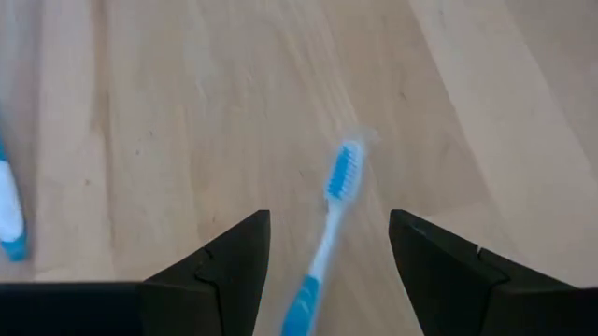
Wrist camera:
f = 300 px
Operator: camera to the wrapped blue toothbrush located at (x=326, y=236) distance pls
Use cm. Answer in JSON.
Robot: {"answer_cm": 14.2}
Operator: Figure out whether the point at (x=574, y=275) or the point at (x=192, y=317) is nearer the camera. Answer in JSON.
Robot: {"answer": "point at (x=192, y=317)"}
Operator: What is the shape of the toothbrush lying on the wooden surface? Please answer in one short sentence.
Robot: It is long and slender, with a bristled head at one end.
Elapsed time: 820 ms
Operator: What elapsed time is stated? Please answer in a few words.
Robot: 820 ms
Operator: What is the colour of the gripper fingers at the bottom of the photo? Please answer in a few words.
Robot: Black
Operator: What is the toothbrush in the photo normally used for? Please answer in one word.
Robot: Cleaning
